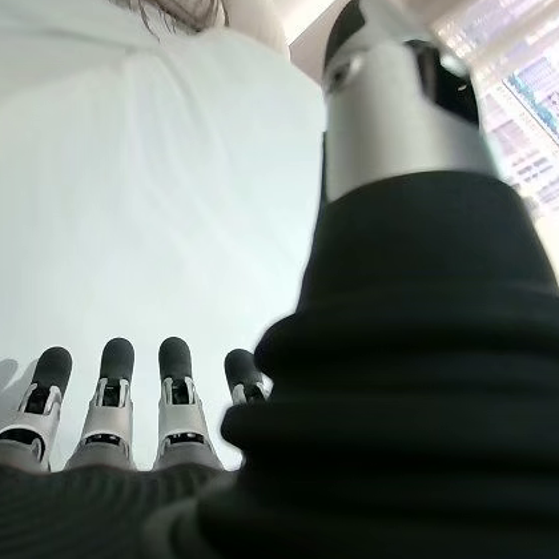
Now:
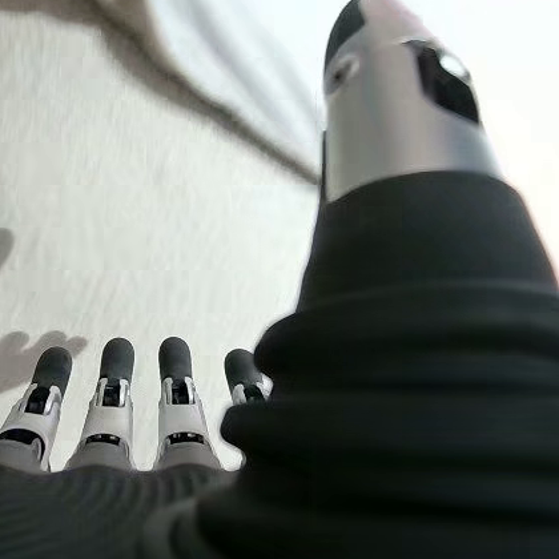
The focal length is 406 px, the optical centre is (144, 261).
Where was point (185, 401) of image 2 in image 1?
on the gripper
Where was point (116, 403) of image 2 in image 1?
on the gripper
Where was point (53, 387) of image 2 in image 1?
on the gripper
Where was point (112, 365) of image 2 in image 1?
on the gripper
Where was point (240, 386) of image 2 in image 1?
on the gripper
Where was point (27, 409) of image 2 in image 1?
on the gripper
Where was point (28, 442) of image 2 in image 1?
on the gripper
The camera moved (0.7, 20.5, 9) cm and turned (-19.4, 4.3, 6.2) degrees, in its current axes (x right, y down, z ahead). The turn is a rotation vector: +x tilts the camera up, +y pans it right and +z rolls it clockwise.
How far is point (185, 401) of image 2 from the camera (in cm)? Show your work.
In image 1: it moves with the camera, so can't triangulate
Depth by eye: about 13.3 cm
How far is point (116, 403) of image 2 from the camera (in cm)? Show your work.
In image 1: it moves with the camera, so can't triangulate
Depth by eye: about 12.9 cm
